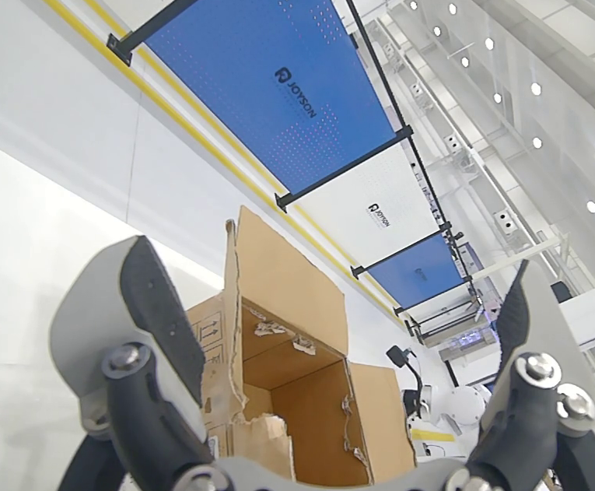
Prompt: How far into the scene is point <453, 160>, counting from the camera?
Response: 681.3 centimeters, roughly.

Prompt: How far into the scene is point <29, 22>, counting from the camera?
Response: 153.5 centimeters, roughly.

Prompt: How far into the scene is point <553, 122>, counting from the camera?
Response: 642.9 centimeters, roughly.

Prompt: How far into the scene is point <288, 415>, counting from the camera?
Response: 63.3 centimeters, roughly.

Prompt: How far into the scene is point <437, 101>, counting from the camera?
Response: 702.9 centimeters, roughly.

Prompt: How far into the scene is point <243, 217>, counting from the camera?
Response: 47.4 centimeters, roughly.

